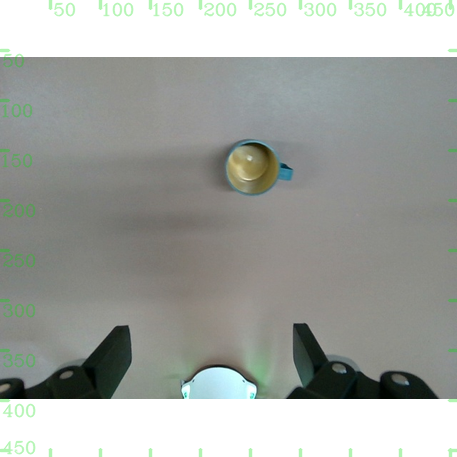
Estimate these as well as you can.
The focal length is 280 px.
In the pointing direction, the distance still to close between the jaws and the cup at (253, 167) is 343 mm.
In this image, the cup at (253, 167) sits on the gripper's right.
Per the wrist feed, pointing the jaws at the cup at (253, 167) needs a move up.
